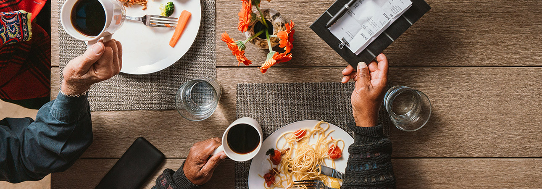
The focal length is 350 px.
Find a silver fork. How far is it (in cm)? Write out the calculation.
Pixel: (155, 20)
Edge pixels: (126, 18), (176, 22)
Apparent span = sqrt((176 - 126)**2 + (22 - 18)**2) = 50 px
Actual span ~ 9.5 cm
Depth = focal length * actual span / apparent span = 350 * 9.5 / 50 = 66.5 cm
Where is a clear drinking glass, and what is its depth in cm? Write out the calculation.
Pixel: (198, 98)
Edge pixels: (179, 112), (219, 83)
Apparent span = sqrt((219 - 179)**2 + (112 - 83)**2) = 49 px
Actual span ~ 9.7 cm
Depth = focal length * actual span / apparent span = 350 * 9.7 / 49 = 69.3 cm
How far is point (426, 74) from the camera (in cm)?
70.1
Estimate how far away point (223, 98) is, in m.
0.714
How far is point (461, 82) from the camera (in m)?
0.705
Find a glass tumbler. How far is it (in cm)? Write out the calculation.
Pixel: (407, 108)
Edge pixels: (387, 91), (426, 123)
Apparent span = sqrt((426 - 387)**2 + (123 - 91)**2) = 50 px
Actual span ~ 9.6 cm
Depth = focal length * actual span / apparent span = 350 * 9.6 / 50 = 67.2 cm
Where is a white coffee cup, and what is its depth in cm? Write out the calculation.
Pixel: (231, 151)
Edge pixels: (227, 155), (257, 122)
Apparent span = sqrt((257 - 227)**2 + (155 - 122)**2) = 45 px
Actual span ~ 8.4 cm
Depth = focal length * actual span / apparent span = 350 * 8.4 / 45 = 65.3 cm
